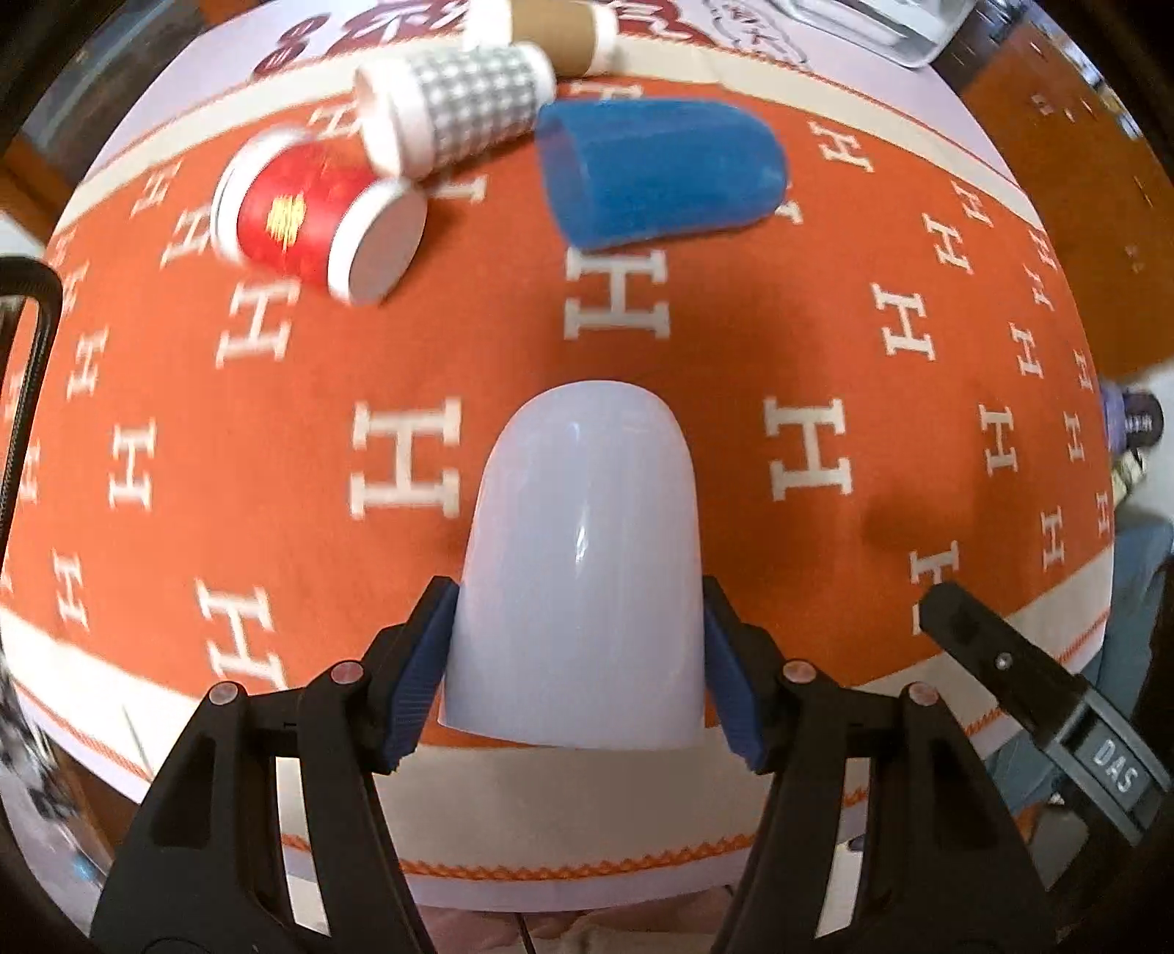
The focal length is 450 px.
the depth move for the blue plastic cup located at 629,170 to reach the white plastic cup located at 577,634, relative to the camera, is closer
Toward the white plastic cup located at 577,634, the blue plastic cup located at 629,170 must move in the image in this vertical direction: down.
